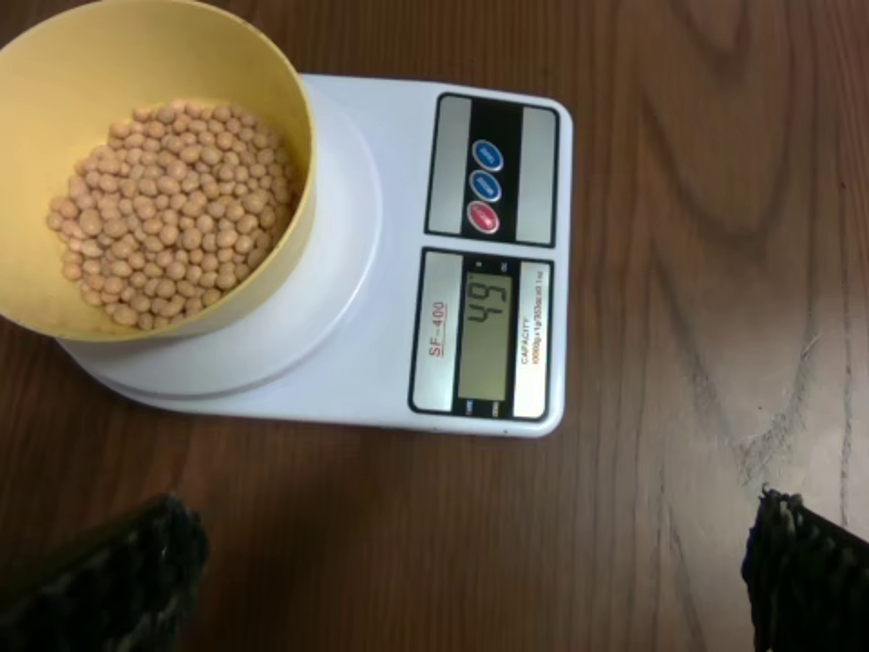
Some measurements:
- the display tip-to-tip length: 2.0 inches
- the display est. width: 0.8 inches
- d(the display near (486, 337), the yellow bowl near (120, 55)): 6.7 inches
